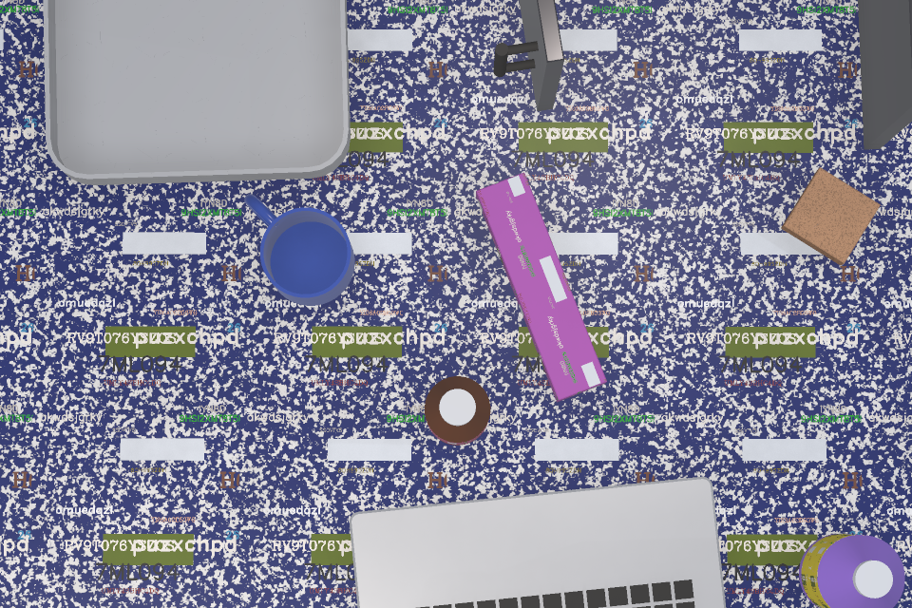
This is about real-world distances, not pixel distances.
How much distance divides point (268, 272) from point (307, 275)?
0.08 metres

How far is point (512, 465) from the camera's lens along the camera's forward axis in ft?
7.27

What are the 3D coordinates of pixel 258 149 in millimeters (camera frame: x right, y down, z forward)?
(-174, -136, 2236)

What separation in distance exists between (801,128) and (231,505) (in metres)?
0.60

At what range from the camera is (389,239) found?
7.324ft

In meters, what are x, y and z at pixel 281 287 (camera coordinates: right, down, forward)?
(-0.147, -0.014, 2.146)

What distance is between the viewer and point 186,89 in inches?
88.20

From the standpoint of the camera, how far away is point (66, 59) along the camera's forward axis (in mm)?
2243

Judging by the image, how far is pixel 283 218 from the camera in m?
2.15

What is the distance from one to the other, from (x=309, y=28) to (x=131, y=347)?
32.2 cm

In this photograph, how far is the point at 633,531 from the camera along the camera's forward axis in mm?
2199

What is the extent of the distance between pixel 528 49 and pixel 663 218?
0.24m

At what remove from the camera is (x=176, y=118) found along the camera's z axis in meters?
2.24

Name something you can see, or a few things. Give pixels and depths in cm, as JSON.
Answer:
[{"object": "bottle", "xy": [457, 410], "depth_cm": 208.2}]

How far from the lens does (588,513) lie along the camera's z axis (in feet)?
7.22
